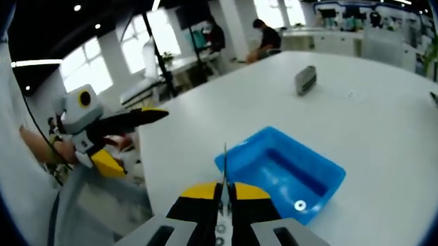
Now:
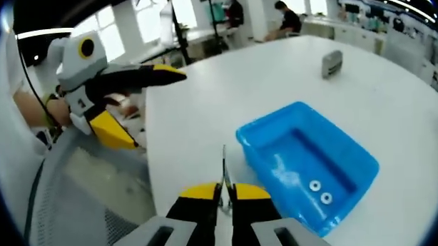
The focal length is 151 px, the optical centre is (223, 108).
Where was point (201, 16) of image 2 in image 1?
[183, 43]
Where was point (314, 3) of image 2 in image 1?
[292, 15]
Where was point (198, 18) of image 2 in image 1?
[181, 45]
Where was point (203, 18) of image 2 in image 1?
[186, 45]
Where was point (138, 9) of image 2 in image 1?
[123, 40]
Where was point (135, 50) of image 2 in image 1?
[123, 83]
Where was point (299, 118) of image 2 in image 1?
[271, 140]
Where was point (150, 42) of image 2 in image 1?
[137, 73]
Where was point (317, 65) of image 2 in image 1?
[293, 82]
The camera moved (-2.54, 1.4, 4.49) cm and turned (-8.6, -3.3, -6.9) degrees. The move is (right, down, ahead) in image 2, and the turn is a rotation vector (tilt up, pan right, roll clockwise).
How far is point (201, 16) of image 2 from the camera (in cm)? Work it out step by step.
Match in image 1: (183, 43)
Lens distortion: too large to triangulate
Depth ≈ 357.7 cm
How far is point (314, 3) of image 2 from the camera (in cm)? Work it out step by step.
Match in image 1: (292, 15)
Lens distortion: too large to triangulate
Depth ≈ 401.7 cm
